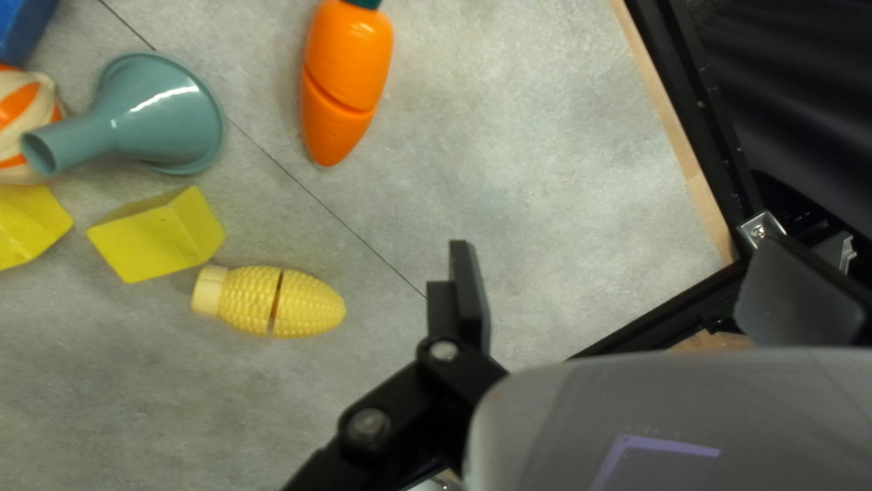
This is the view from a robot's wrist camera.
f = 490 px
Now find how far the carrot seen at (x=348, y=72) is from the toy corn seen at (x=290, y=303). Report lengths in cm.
about 12.1 cm

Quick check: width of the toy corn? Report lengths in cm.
about 3.5 cm

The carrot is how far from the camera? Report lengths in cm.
about 18.9 cm

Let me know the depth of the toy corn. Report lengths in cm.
about 25.1 cm

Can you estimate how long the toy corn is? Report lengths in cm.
about 7.7 cm

